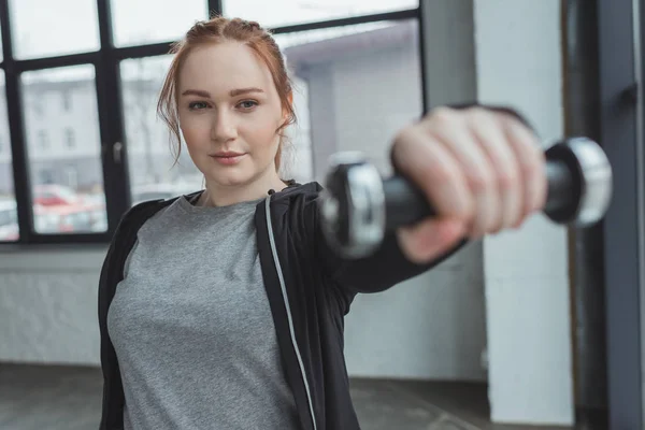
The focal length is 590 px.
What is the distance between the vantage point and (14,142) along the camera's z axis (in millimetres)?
3971

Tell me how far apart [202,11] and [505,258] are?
2.23m

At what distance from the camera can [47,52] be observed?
383 cm

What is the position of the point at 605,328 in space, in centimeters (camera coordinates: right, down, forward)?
(116, 46, 242)

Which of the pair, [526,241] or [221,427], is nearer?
[221,427]

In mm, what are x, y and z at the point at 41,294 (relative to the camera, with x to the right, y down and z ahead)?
(-1811, 509, 3801)

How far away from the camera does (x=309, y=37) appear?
3273 millimetres

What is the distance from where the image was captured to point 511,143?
0.39 meters

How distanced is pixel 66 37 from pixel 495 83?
109 inches

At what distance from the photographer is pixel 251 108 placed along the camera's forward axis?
2.81ft

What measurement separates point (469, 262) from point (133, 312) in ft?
8.08

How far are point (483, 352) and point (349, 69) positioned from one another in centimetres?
165

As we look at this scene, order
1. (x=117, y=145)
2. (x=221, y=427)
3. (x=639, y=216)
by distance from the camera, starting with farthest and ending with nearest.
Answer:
(x=117, y=145), (x=639, y=216), (x=221, y=427)

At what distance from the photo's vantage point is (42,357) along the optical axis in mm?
3838

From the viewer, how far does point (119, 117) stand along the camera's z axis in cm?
369

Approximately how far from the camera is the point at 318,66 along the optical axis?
327 centimetres

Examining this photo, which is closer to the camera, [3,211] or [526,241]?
[526,241]

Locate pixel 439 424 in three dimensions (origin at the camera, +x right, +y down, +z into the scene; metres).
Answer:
(0.52, 0.93, 2.64)

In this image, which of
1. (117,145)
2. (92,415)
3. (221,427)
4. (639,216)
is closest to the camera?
(221,427)

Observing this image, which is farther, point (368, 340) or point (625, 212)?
point (368, 340)

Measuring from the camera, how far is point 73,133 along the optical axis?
3869 millimetres

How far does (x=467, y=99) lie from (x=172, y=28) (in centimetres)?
178

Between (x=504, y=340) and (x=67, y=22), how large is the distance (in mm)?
3231
